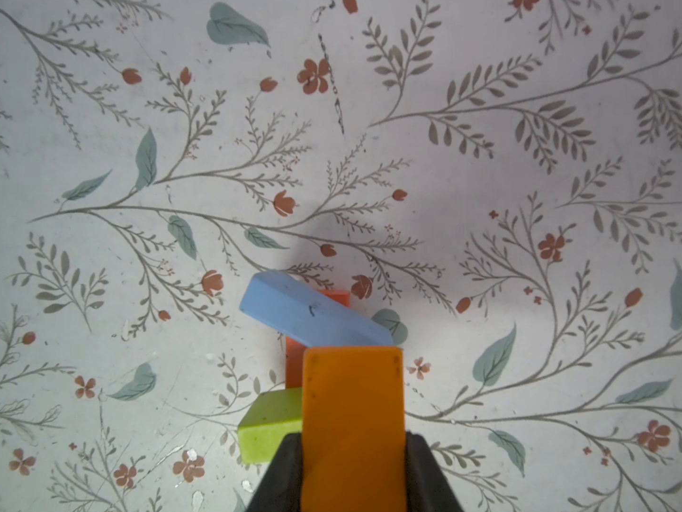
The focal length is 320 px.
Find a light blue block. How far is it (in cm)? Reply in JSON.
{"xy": [280, 300], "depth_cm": 12.0}
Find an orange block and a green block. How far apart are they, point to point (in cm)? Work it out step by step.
Orange block: pixel (353, 426), depth ≈ 8.5 cm
Green block: pixel (271, 418), depth ≈ 12.6 cm
Offset in the image plane ≈ 3.6 cm
Depth offset = 12.6 − 8.5 = 4.1 cm
Total distance = √(offset in the image plane² + depth offset²) = √(3.6² + 4.1²) = 5.5 cm
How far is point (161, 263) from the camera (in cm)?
16.5
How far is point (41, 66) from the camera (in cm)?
16.1
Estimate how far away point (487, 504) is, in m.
0.168
